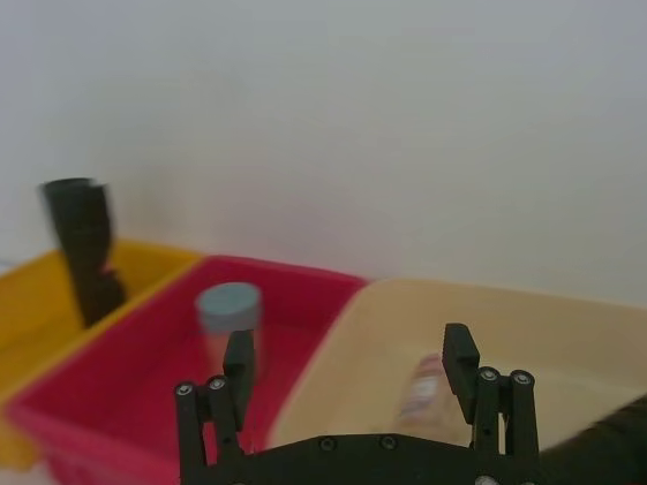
The garbage bag near (633, 439) or the spot at pixel (165, 312), which one's closer?
the garbage bag near (633, 439)
What's the depth of the spot at pixel (162, 272) in this frame?
50.3 cm
how far away is the spot at pixel (434, 166) from the camera in this shot
36.9 cm
Compute the depth of the spot at pixel (633, 438) in camera coordinates.
31.7 cm
The spot at pixel (49, 186): less than 17 cm from camera?
no
Work out whether the spot at pixel (224, 54) or the spot at pixel (644, 70) is the more distant one.
the spot at pixel (224, 54)
